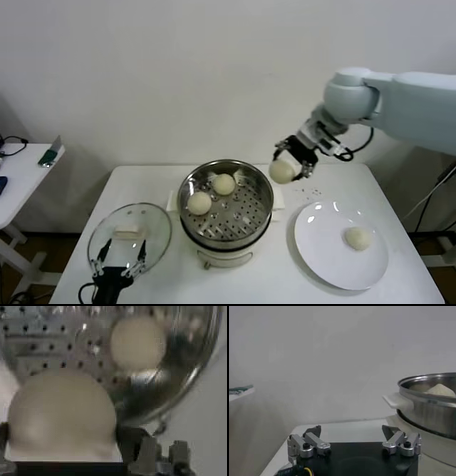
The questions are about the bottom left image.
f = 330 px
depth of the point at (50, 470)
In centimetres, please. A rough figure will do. 16 centimetres
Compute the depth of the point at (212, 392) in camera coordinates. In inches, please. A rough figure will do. 27 inches
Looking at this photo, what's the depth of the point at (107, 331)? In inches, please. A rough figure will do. 17 inches
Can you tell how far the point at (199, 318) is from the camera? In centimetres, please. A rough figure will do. 44 centimetres
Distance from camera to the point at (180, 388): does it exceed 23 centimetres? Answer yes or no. yes
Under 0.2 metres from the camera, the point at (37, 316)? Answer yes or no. no
